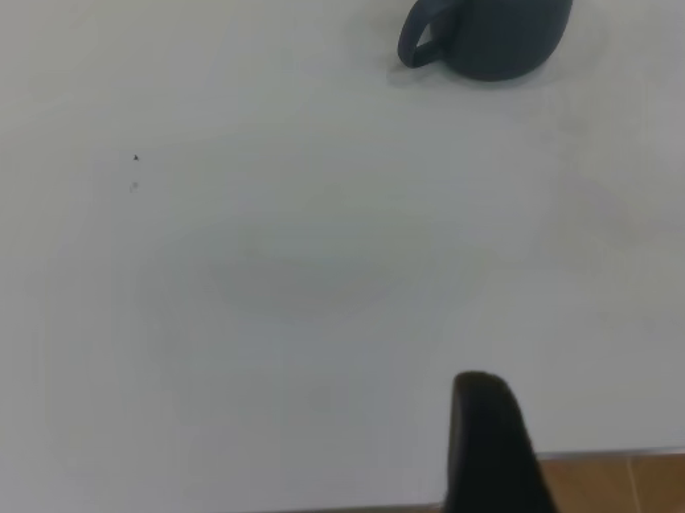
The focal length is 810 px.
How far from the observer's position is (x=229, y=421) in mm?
471

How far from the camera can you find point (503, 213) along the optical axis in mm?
529

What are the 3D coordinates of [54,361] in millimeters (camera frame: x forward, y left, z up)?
(485, 171, -63)

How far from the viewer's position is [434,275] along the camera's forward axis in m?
0.510

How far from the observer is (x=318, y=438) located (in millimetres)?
468

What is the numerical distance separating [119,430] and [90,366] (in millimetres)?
43

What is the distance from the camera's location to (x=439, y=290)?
0.506m

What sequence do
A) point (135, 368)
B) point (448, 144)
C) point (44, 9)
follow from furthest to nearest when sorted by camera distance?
point (44, 9) → point (448, 144) → point (135, 368)

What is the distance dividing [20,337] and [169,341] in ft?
0.295

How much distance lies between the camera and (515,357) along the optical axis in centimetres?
48.9

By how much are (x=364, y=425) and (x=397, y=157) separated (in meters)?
0.182

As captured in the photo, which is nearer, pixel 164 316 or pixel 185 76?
pixel 164 316

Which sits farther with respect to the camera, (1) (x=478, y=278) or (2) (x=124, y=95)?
(2) (x=124, y=95)

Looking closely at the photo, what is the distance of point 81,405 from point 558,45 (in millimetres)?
405

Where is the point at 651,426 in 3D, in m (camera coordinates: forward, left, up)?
(0.472, -0.177, -0.098)

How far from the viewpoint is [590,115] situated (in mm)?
561

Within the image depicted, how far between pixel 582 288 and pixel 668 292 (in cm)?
5.2

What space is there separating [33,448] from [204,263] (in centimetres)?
14.5

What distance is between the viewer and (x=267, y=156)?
54.5 centimetres

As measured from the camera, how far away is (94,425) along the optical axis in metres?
0.470

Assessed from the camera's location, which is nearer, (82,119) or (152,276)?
(152,276)

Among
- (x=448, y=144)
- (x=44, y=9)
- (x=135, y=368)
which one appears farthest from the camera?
(x=44, y=9)

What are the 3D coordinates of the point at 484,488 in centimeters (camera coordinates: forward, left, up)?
(9.2, -1.6, -2.6)
